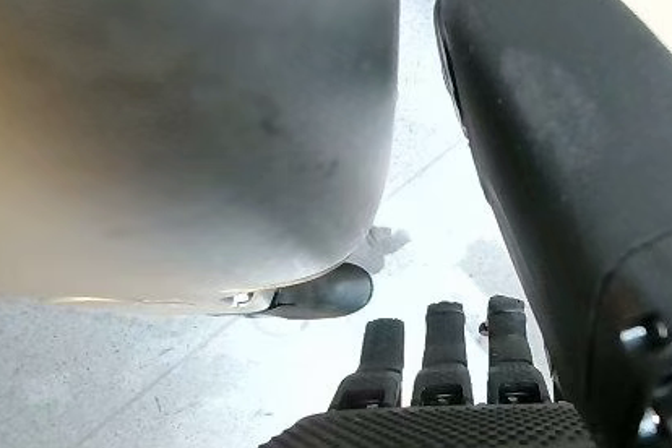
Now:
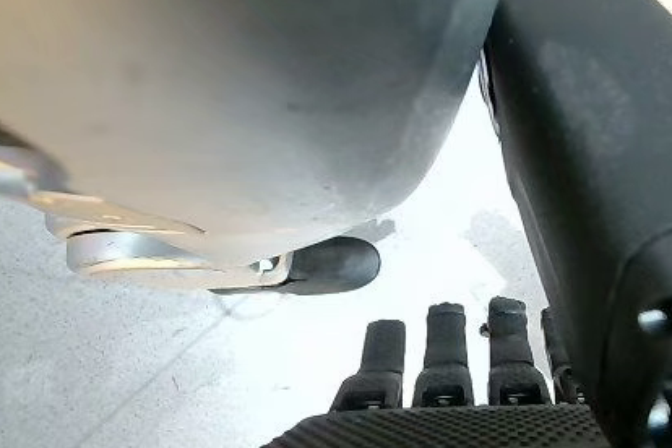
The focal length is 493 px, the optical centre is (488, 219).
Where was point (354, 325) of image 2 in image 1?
[343, 352]
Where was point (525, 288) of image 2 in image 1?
hidden
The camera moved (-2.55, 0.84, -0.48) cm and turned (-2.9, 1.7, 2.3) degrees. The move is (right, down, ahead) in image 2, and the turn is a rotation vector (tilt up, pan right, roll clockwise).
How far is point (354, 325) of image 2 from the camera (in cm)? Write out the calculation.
Match in image 1: (343, 352)
Lens distortion: small
Corrected for the turn = (343, 352) rotated by (2.9, -1.7, -2.3) degrees = (334, 333)
Shift in x = 334 - 354 = -20 px
Pixels from centre = 334 - 488 = -154 px
Depth = (focal length × move right - pixels from centre × move ahead) / shift = (493 × (-2.55) - (-154) × (-0.48)) / (-20) = (-1257.15 - 73.92) / (-20) = -1331.07 / (-20) = 66.6 cm
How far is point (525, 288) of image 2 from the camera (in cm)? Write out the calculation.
Match in image 1: hidden, so can't triangulate
Estimated depth ≈ 75.3 cm
